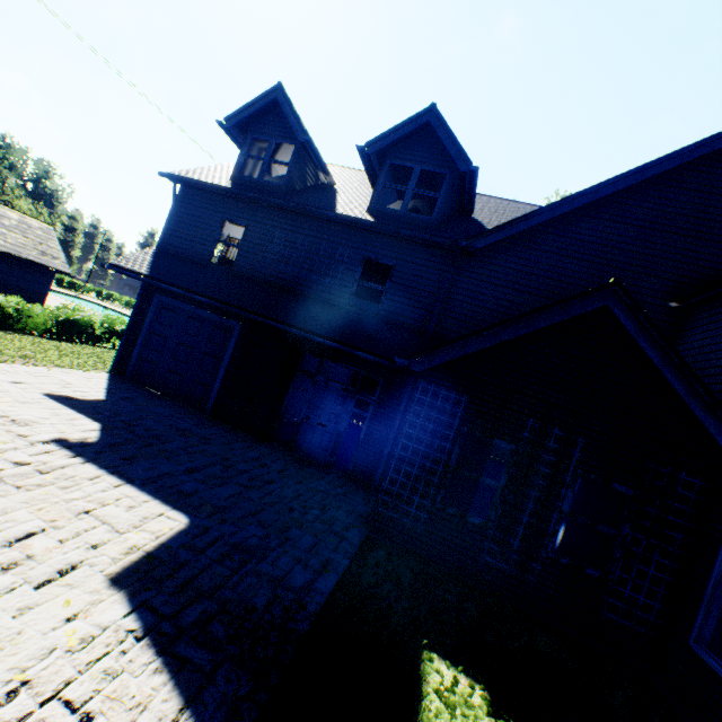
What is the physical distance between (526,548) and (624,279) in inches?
265

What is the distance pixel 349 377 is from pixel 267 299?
10.1 m

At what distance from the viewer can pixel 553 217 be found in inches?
349

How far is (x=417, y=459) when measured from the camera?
22.9 feet

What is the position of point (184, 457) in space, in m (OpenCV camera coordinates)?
(-3.63, 1.98, 7.41)

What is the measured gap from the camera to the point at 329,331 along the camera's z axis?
30.5 ft

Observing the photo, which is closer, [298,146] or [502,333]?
[502,333]

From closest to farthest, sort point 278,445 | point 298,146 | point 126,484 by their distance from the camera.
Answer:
point 126,484
point 278,445
point 298,146

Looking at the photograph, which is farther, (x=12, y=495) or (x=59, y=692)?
(x=12, y=495)

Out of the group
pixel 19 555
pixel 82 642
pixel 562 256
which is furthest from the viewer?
pixel 562 256

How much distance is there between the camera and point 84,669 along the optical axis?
9.94 feet

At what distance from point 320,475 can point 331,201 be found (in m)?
8.28

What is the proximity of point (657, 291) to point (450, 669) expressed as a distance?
9008 mm

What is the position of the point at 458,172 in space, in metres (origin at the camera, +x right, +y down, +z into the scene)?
(2.83, -5.48, 10.46)

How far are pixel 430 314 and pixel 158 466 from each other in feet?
23.5

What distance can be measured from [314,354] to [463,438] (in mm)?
5151

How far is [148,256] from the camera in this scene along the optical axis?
11672 mm

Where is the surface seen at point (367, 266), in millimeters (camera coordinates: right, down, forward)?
(240, -3639, 13945)

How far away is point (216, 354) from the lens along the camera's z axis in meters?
11.3

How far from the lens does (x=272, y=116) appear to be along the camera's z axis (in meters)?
11.9

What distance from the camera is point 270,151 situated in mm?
11812

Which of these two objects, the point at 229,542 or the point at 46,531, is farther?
the point at 229,542

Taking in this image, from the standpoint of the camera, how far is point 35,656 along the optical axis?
3.01m
